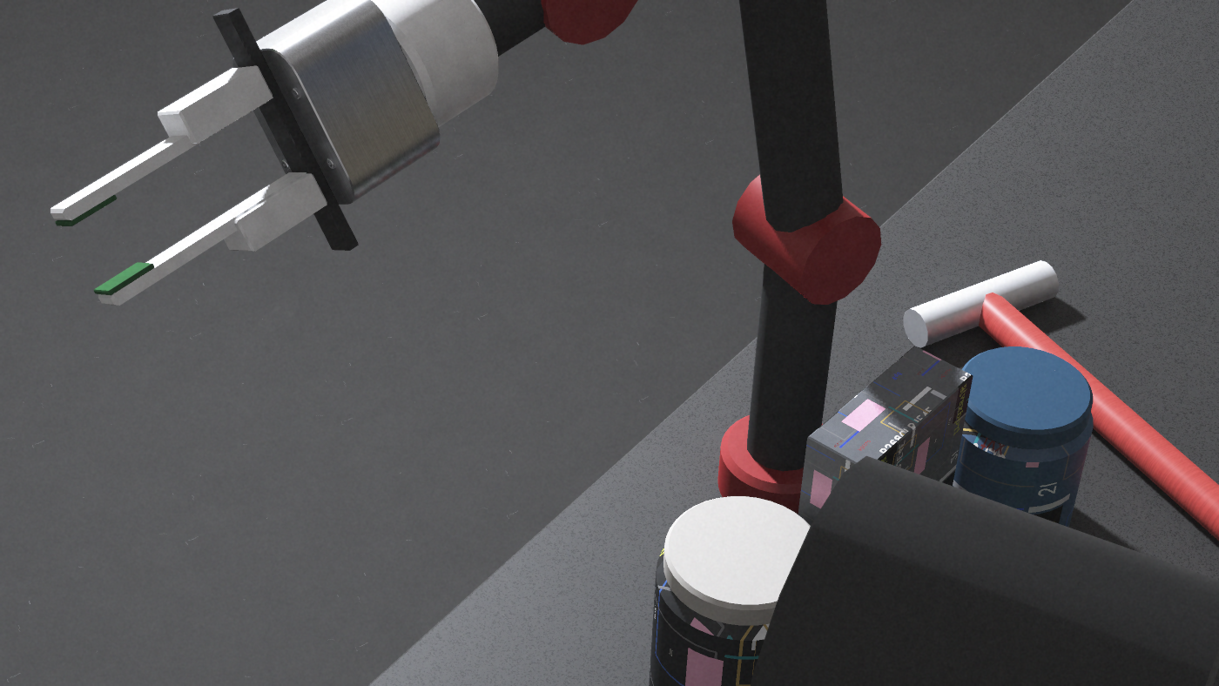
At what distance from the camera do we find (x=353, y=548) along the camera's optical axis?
226.9 cm

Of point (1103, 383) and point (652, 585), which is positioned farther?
point (1103, 383)

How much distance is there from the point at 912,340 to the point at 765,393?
0.212 metres

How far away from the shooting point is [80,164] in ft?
9.254

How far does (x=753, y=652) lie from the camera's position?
3.340ft

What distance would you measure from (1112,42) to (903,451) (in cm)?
72.6

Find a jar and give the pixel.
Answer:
[720, 589]

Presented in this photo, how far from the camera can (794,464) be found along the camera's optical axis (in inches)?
47.16

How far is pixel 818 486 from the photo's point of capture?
41.15 inches

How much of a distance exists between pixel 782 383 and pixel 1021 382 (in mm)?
137

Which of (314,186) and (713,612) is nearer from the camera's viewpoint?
(314,186)

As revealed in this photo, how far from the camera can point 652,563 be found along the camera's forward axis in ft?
3.896

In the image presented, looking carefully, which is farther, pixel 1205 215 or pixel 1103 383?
pixel 1205 215

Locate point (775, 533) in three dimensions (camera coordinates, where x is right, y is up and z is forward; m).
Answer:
(0.085, -0.097, 1.042)

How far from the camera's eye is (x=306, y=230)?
272.0cm

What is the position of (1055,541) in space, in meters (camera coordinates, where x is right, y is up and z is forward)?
(0.127, -0.057, 0.580)

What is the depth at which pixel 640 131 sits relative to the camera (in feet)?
9.588

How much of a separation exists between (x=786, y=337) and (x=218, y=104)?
1.292 feet
